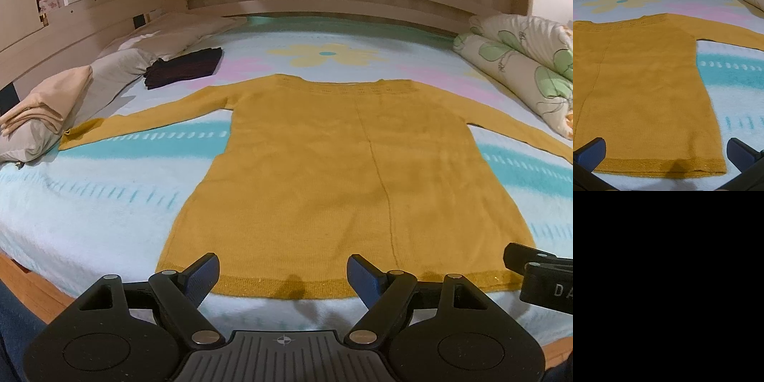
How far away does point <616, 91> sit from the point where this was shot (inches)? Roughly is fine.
approximately 11 inches

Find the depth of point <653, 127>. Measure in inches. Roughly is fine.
approximately 9 inches

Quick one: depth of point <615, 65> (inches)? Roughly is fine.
approximately 13 inches

